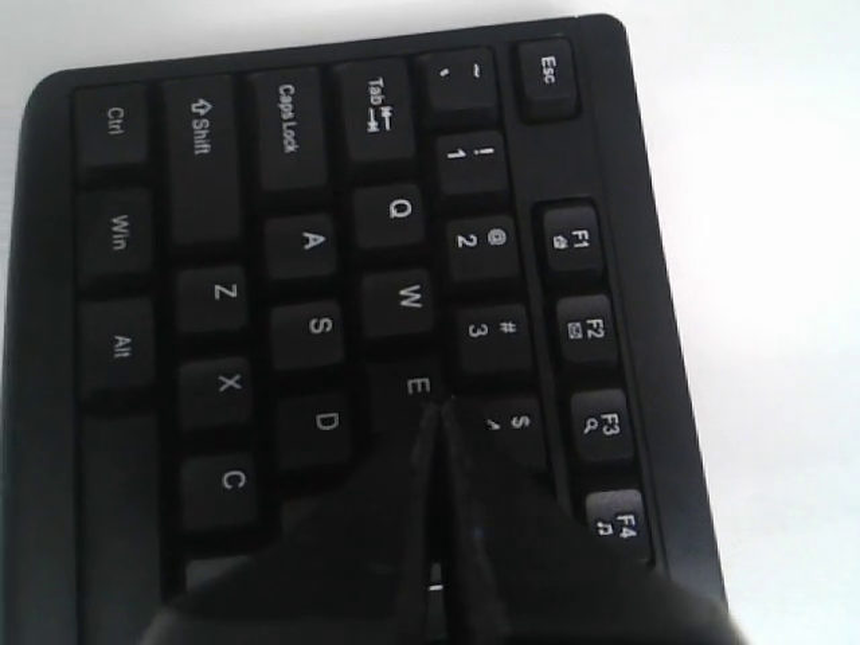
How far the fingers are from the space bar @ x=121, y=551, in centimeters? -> It's 6.3 centimeters.
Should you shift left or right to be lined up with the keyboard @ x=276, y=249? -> Left.
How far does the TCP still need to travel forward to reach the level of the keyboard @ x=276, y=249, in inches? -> The keyboard @ x=276, y=249: 1.3 inches.
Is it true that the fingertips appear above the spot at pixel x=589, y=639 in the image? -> Yes.
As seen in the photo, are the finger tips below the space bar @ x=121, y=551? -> No.
